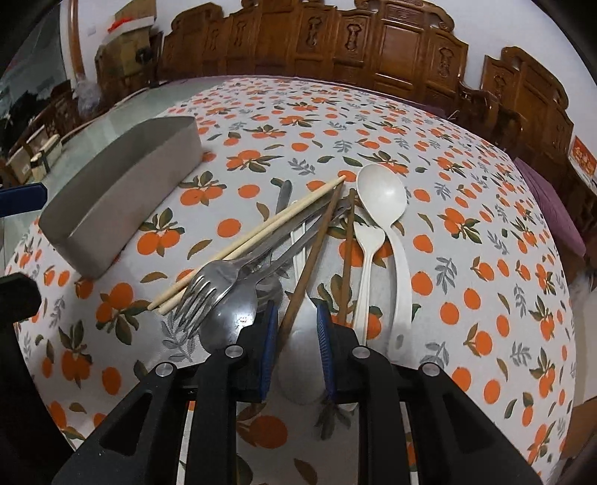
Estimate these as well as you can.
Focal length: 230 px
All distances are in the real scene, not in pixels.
Q1. how far is it the point at (x=493, y=273) to the point at (x=253, y=428)
A1. 24.4 centimetres

Q2. With the point at (x=410, y=129) as zero, what's the depth of the point at (x=420, y=93)?
A2. 47.3 centimetres

Q3. In terms of distance to the camera, which is greater: the point at (x=164, y=97) or the point at (x=493, y=273)?
A3. the point at (x=164, y=97)

Q4. Judge whether the point at (x=436, y=111) lies more than 50 centimetres away from the camera. Answer yes or no.
A4. yes

Q5. Which one is closer up, the point at (x=468, y=159) or the point at (x=253, y=428)?
A5. the point at (x=253, y=428)

Q6. In the actual world, the point at (x=410, y=129) is how far from the point at (x=420, y=93)?
A6. 83.8 centimetres

